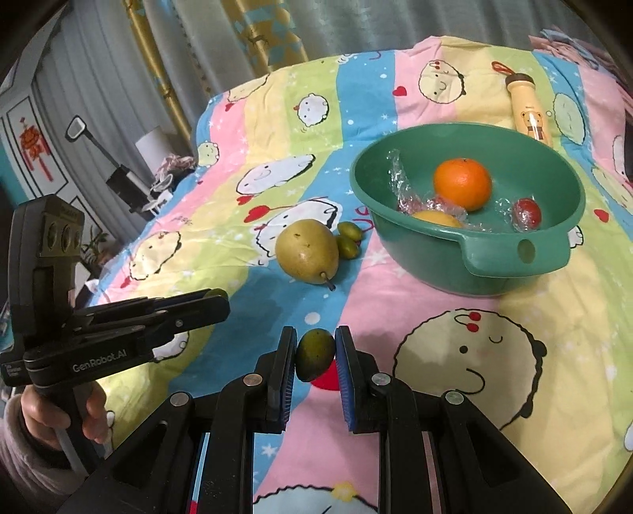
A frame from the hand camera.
If the image were rotated 180 degrees, which side would the yellow fruit at [434, 216] be on, left or right? -> left
If the pear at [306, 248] and the green-yellow fruit at [317, 346] swapped places, would the pear end up farther from the camera than it is now? -> no
If a pan meant to centre the yellow fruit at [434, 216] went the wrong way, which edge of the view would the yellow fruit at [434, 216] drift toward, right or left? -> right
If the green plastic bowl at [469, 270] were dragged vertically to the bottom of the photo, would the bottom-left quarter contain it? -> no
Suppose a sound pulse were emitted from the camera. Which would it hit later, the green-yellow fruit at [317, 346] or the pear? -> the pear
